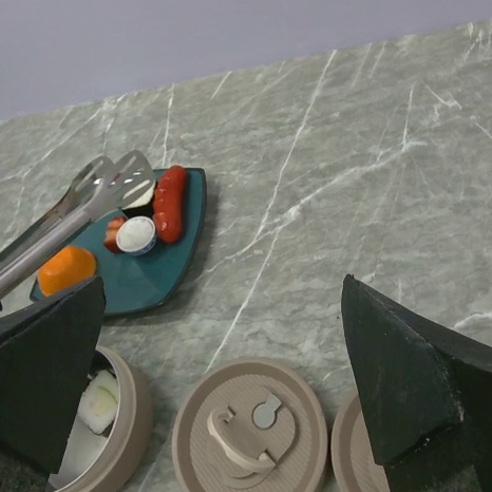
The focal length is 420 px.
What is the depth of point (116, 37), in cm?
59.4
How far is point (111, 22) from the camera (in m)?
0.577
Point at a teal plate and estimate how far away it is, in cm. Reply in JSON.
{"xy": [138, 283], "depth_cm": 41.2}
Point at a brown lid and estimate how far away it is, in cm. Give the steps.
Pixel: (251, 429)
Edge pixels: (175, 424), (325, 424)
Size in the image = 325 - 175 = 150 px
Physical size ≈ 11.2 cm
Distance from the camera = focal length * physical size / size in the image = 420 * 11.2 / 150 = 31.4 cm
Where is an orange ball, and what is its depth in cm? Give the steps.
Pixel: (73, 264)
Edge pixels: (38, 280), (92, 254)
Size in the image = sqrt((92 - 38)^2 + (280 - 254)^2) = 60 px
Physical size ≈ 6.0 cm
Distance from the camera = focal length * physical size / size in the image = 420 * 6.0 / 60 = 42.0 cm
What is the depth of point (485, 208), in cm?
35.6
